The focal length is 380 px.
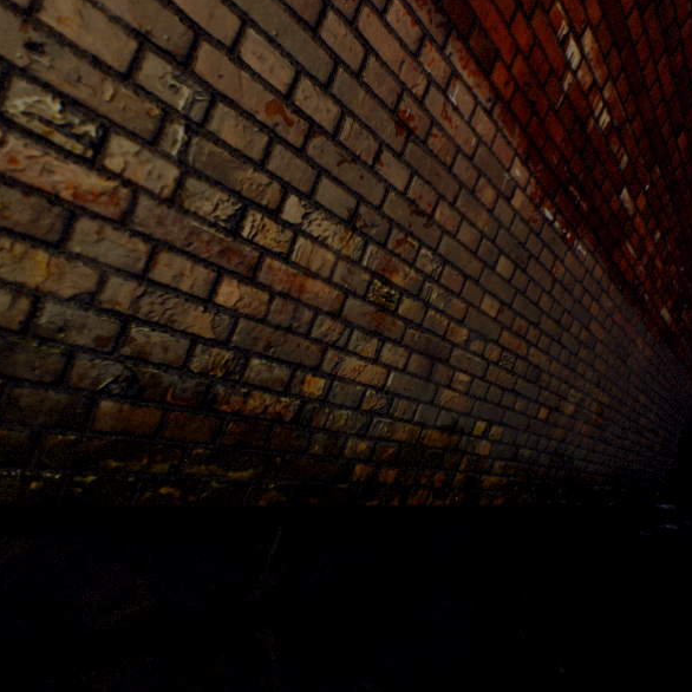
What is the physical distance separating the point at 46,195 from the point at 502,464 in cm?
224

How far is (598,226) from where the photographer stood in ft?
6.92

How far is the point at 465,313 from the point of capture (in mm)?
1607

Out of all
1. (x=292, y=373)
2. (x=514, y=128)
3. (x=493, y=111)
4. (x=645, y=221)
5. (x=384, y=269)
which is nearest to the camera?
(x=292, y=373)

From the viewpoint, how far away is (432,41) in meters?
1.16

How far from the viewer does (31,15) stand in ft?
2.20

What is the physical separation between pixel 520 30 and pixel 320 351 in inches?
55.1

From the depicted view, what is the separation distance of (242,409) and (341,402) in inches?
14.0

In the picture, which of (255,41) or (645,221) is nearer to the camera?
(255,41)

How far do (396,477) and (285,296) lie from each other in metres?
0.94

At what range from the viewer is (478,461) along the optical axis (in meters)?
1.96

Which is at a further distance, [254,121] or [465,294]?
[465,294]

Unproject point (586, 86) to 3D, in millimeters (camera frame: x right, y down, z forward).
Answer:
(1105, -1190, 1674)

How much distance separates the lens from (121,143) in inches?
31.1

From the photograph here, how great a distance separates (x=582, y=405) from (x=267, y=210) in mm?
2627

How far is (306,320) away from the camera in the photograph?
3.78 ft

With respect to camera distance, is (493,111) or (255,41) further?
(493,111)

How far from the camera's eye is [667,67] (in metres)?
1.94

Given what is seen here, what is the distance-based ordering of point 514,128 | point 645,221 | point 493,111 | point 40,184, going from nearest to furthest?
point 40,184 < point 493,111 < point 514,128 < point 645,221

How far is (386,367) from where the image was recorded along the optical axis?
4.60ft

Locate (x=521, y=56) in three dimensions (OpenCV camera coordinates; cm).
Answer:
(67, -111, 140)

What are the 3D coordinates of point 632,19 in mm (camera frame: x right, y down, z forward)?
(1326, -1510, 1673)

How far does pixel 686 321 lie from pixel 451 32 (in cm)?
407
